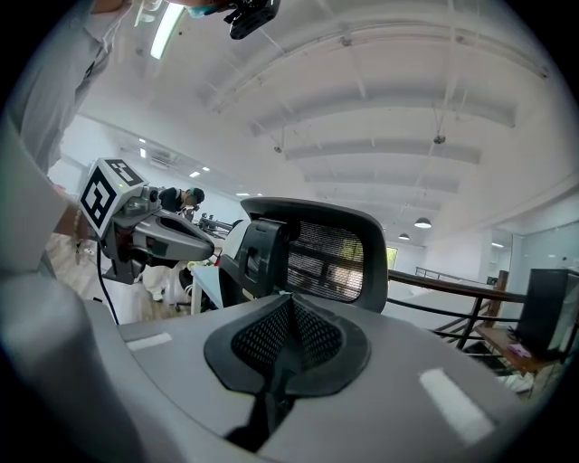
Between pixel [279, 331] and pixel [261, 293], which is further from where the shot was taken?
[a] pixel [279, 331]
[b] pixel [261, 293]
[b]
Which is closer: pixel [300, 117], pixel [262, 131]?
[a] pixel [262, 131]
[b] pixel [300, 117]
[b]
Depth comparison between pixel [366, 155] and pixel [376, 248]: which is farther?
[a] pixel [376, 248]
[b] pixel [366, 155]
[b]
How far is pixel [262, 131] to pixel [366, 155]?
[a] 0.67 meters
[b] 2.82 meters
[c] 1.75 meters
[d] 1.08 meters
[b]
